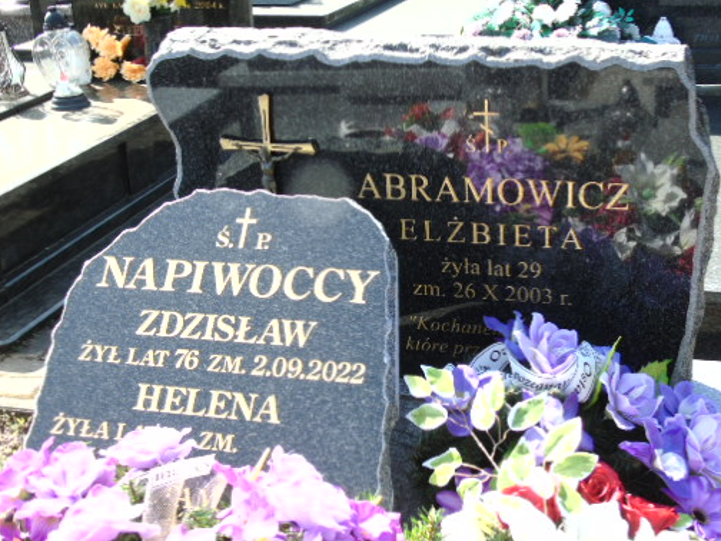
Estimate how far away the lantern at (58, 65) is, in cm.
382.0
